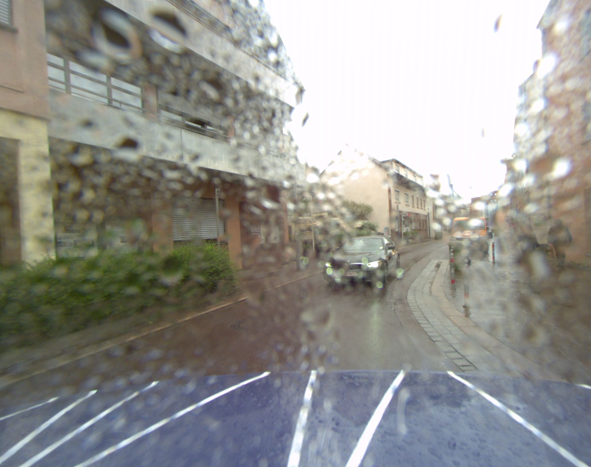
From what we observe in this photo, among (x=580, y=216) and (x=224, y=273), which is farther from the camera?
(x=580, y=216)

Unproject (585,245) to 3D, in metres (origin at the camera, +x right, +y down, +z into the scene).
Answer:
(10.08, 0.42, 8.44)

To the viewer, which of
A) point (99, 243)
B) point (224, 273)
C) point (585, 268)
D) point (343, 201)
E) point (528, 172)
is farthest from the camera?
point (343, 201)

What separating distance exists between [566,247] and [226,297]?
11611mm

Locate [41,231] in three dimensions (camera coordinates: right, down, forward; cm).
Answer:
(-427, -2, 482)

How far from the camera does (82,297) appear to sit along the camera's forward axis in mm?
4222

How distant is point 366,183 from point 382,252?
20.2 meters

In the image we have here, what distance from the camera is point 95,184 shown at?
25.2 feet

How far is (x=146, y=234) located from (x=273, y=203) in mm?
5781

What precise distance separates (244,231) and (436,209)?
40268 millimetres

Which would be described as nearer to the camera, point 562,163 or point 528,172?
point 562,163

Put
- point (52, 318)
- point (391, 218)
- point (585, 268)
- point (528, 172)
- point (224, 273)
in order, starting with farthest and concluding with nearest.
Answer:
point (391, 218) > point (528, 172) > point (585, 268) > point (224, 273) > point (52, 318)

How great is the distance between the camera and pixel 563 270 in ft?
28.6

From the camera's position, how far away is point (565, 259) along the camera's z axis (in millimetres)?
8853

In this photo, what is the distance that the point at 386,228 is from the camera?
25796mm

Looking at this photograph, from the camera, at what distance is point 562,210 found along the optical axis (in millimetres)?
9886

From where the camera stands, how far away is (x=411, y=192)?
1234 inches

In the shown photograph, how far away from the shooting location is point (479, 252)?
1647 cm

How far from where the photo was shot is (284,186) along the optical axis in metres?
11.4

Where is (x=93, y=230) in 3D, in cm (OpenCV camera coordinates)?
(-533, -8, 748)

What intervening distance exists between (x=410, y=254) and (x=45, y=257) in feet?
56.2

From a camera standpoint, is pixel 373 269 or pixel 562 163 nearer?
pixel 373 269

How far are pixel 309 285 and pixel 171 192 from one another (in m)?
5.56
